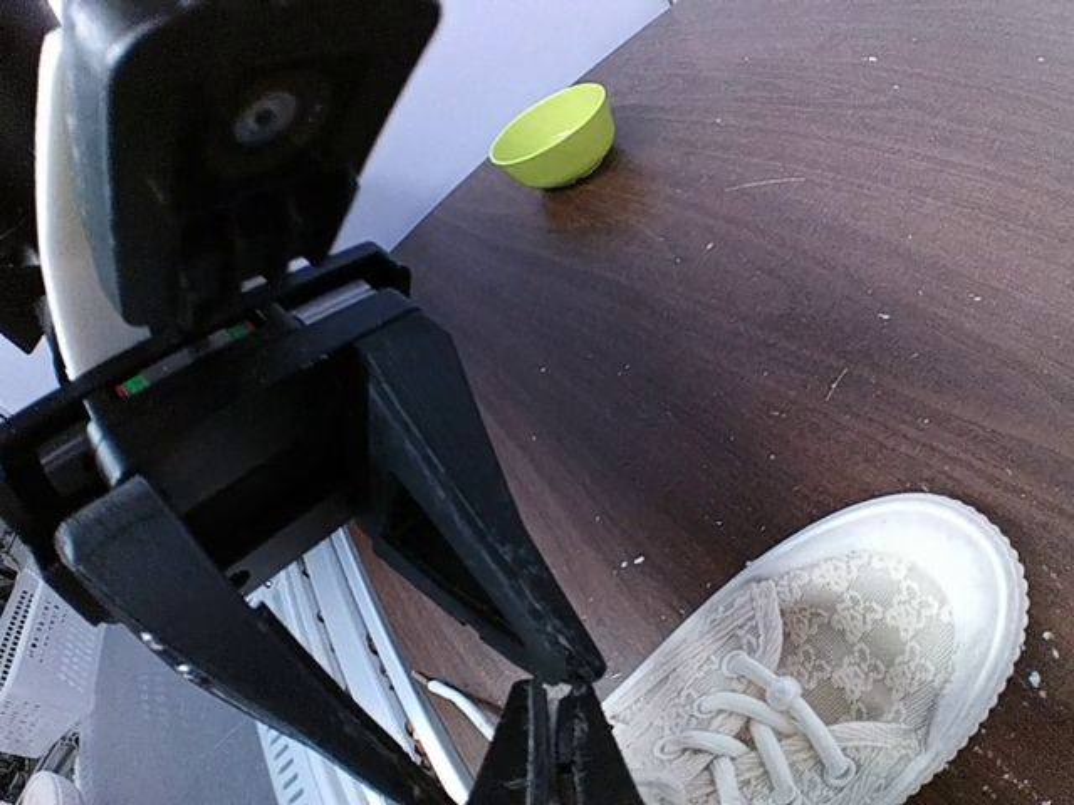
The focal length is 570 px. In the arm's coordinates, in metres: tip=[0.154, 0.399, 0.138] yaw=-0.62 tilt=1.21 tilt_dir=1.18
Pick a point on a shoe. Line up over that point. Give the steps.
Shoe: pixel (833, 678)
Going straight down, the gripper lands at: (680, 735)
Error right in the image ~ 0.041 m
Error up in the image ~ 0.011 m
Image right, in the arm's axes = (cos(yaw), sin(yaw)) = (cos(-0.62), sin(-0.62)) = (0.814, -0.581)
Image up, in the arm's axes = (-sin(yaw), cos(yaw)) = (0.581, 0.814)
Move = error right * image right + error up * image up = 0.041 * (0.814, -0.581) + 0.011 * (0.581, 0.814) = (0.040, -0.015) m
Target = tip + move = (0.154, 0.399) + (0.040, -0.015) = (0.194, 0.384) m
Distance to move = sqrt(0.040**2 + (-0.015)**2) = 0.043 m
Lined up before moving (within 0.02 m)? 0.043 >= 0.02, so no
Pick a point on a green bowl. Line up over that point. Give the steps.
Green bowl: pixel (564, 141)
Going straight down, the gripper lands at: (680, 735)
Error right in the image ~ -0.020 m
Error up in the image ~ 0.395 m
Image right, in the arm's axes = (cos(yaw), sin(yaw)) = (cos(-0.62), sin(-0.62)) = (0.814, -0.581)
Image up, in the arm's axes = (-sin(yaw), cos(yaw)) = (0.581, 0.814)
Move = error right * image right + error up * image up = -0.020 * (0.814, -0.581) + 0.395 * (0.581, 0.814) = (0.213, 0.333) m
Target = tip + move = (0.154, 0.399) + (0.213, 0.333) = (0.367, 0.732) m
Distance to move = sqrt(0.213**2 + 0.333**2) = 0.395 m
Lined up before moving (within 0.02 m)? 0.395 >= 0.02, so no
